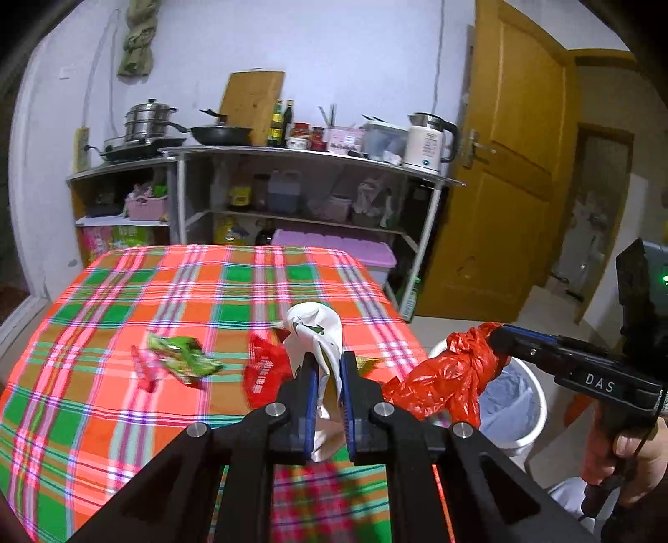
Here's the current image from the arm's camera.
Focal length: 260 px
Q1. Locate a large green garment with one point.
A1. no large green garment visible

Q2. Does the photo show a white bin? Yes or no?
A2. yes

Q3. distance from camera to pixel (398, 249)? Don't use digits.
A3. fifty-three inches

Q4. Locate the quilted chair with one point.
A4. can't see any quilted chair

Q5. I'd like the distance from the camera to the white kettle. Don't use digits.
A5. thirty inches

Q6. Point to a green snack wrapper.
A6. (183, 359)

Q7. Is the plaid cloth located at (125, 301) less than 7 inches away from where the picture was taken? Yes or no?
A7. no

